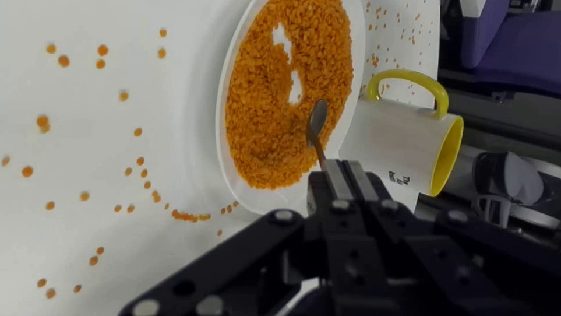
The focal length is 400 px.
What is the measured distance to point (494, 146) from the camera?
251.9cm

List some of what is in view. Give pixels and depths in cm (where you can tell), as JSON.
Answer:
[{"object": "orange grains", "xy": [270, 139], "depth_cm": 28.9}, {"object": "metal spoon", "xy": [317, 120]}, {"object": "white plate", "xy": [222, 126], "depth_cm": 23.6}]

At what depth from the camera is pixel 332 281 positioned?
0.09 m

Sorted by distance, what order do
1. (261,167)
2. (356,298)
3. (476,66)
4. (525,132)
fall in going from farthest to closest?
(525,132), (476,66), (261,167), (356,298)

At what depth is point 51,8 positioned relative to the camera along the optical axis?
0.492ft

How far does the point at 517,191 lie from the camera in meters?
1.48

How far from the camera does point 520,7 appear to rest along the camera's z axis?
5.793 feet

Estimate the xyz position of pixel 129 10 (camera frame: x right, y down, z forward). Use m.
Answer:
(-0.069, -0.067, 0.177)

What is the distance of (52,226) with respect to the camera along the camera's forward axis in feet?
0.59

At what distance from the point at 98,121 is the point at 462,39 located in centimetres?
145.5

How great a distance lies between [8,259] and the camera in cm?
16.8

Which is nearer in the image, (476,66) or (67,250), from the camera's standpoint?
(67,250)

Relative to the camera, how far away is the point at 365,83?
0.42m

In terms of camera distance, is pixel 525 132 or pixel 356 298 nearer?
pixel 356 298

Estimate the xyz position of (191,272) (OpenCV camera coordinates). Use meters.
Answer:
(-0.021, 0.027, 0.097)

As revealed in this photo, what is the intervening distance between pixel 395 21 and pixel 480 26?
44.05 inches

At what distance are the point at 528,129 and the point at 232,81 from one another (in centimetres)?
269.1

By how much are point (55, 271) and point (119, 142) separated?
68 millimetres
